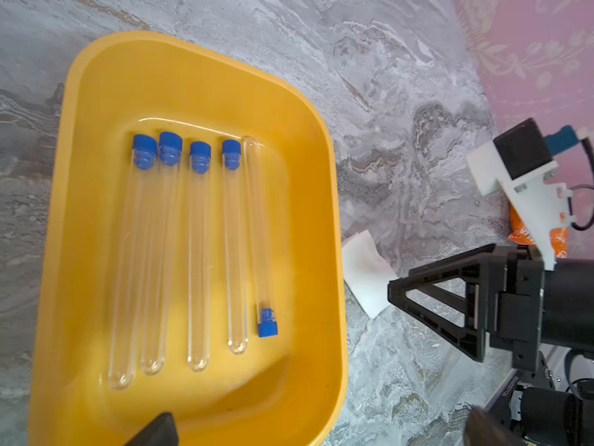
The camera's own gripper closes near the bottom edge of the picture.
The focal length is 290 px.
The gripper must shift which way to line up with the yellow plastic tray at pixel (257, 409), left or right? Use a full sentence. Answer: The side of the gripper that the yellow plastic tray at pixel (257, 409) is on is the left.
Distance the end effector must still advance to draw level with the yellow plastic tray at pixel (257, 409)? Answer in millimeters. No need to be exact. Use a full sentence. Answer: Moving straight along its axis, the tool tip reaches the level of the yellow plastic tray at pixel (257, 409) after 88 mm.
